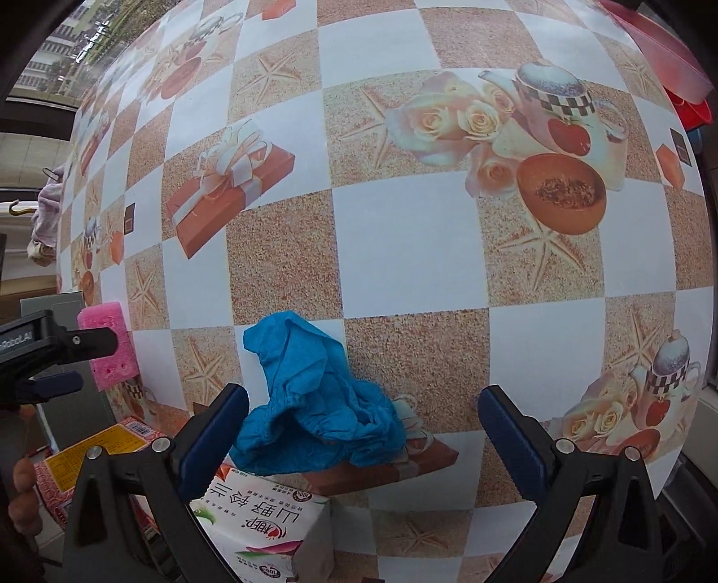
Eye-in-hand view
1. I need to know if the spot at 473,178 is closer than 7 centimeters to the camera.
no
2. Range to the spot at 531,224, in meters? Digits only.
0.117
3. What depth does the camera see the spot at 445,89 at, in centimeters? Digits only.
11.7
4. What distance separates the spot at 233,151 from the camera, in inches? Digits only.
6.1
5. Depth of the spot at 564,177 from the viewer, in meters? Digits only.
0.107
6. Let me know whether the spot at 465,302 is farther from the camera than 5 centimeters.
yes
